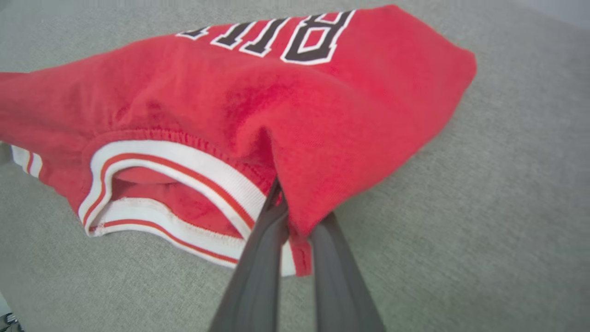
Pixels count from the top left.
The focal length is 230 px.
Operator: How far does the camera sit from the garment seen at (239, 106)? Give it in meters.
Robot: About 0.090 meters
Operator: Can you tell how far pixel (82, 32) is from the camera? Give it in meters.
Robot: About 0.229 meters
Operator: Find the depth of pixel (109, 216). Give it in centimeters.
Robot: About 15.6 centimeters
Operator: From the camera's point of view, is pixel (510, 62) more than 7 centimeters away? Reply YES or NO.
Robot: YES
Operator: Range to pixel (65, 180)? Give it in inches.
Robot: About 6.3 inches
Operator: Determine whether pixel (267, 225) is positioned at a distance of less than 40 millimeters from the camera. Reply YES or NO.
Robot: NO
